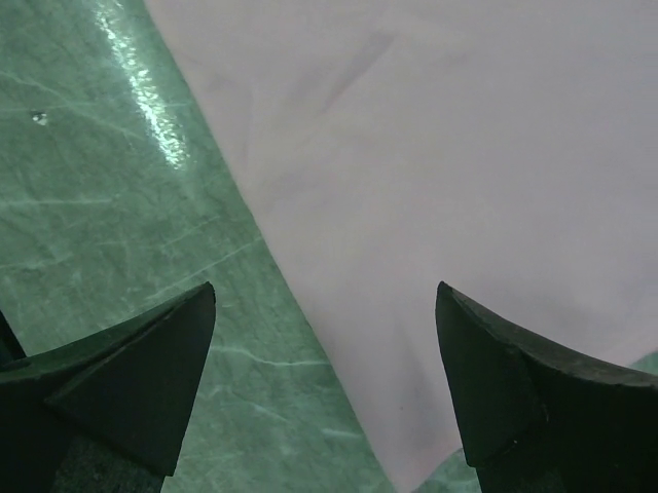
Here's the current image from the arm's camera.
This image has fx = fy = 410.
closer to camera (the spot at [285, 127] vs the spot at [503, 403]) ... The spot at [503, 403]
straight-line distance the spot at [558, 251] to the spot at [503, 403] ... 7.3 in
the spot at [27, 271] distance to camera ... 9.1 in
